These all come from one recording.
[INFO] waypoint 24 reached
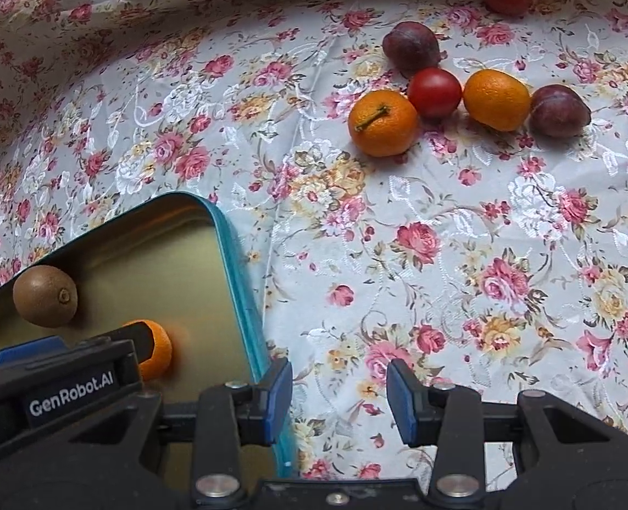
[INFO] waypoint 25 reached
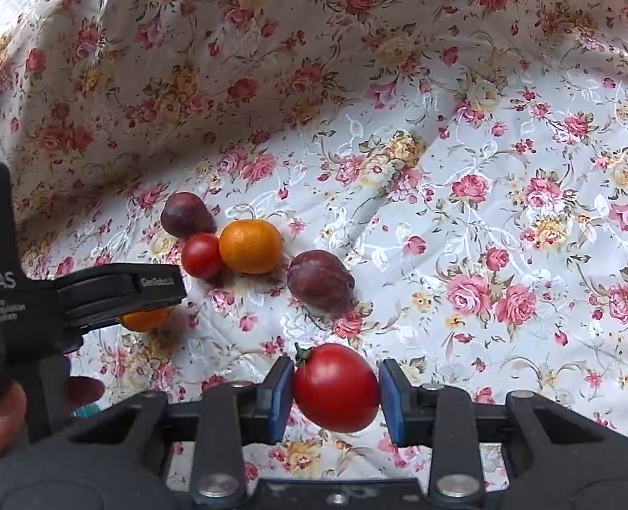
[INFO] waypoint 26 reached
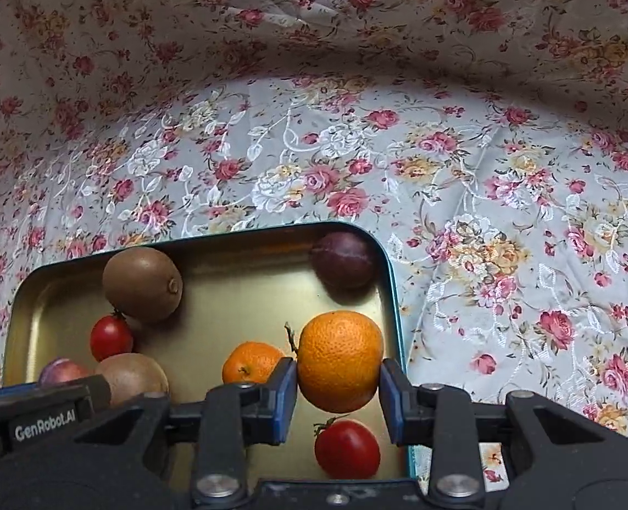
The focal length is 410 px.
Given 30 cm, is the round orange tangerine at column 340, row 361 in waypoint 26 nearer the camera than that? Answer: Yes
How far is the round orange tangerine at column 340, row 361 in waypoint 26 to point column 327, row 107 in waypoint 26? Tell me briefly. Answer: About 27.5 cm, straight-line.
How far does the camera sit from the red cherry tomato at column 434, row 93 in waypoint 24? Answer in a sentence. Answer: I'd say 23.6 cm.
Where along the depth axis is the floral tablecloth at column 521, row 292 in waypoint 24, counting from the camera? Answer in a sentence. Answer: It's 21.9 cm away.
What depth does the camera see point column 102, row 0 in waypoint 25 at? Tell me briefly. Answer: 23.6 cm from the camera.
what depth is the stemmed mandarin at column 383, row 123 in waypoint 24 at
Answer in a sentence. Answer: I'd estimate 23.1 cm.
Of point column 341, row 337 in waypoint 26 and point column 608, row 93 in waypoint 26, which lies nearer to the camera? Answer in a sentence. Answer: Point column 341, row 337 in waypoint 26 is nearer.
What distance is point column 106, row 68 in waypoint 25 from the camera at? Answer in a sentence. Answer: Its depth is about 27.2 cm.
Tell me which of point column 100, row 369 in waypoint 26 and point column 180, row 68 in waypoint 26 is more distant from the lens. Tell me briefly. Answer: Point column 180, row 68 in waypoint 26.
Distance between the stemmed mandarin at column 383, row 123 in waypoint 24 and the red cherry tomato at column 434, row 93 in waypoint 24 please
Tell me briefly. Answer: Roughly 4.2 cm in a straight line.
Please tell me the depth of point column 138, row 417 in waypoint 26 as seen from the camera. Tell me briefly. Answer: 8.1 cm.
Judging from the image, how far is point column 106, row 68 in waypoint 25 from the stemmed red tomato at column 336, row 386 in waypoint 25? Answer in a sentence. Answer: The distance is about 29.7 cm.
